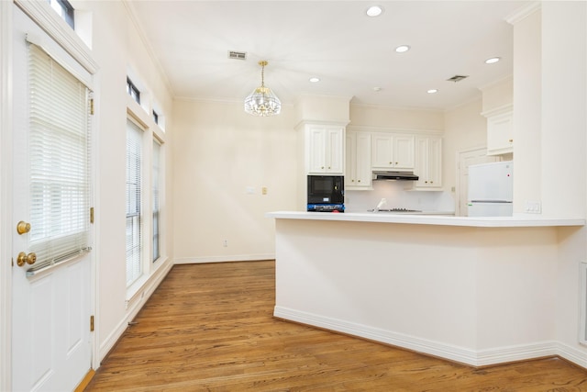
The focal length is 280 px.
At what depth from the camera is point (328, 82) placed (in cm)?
446

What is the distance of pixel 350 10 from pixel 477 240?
2361 millimetres

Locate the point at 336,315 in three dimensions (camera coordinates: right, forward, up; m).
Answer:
(0.38, 2.57, -1.08)

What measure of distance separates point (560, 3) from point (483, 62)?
1706 mm

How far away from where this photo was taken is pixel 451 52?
356cm

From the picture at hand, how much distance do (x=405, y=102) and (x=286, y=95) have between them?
2290 millimetres

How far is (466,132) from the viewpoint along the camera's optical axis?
533 centimetres

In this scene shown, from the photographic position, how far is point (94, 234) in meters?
1.96

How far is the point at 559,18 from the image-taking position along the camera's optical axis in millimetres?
2195

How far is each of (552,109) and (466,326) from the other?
1811mm

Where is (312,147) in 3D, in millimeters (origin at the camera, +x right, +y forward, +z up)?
(329, 4977, 850)

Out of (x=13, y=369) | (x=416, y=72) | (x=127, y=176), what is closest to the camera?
(x=13, y=369)

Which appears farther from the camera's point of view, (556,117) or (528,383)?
(556,117)

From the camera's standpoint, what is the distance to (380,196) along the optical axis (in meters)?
5.86

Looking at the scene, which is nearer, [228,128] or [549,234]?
[549,234]

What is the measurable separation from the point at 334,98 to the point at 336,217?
3262mm

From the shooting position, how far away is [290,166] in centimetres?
554

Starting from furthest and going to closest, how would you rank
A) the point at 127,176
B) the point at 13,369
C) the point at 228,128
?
1. the point at 228,128
2. the point at 127,176
3. the point at 13,369

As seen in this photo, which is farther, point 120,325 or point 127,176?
point 127,176

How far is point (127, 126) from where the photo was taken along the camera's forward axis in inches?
118

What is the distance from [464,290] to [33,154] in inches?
107

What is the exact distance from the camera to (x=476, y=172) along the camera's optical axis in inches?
157

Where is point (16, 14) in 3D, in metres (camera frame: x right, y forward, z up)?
(-1.22, 1.25, 0.80)
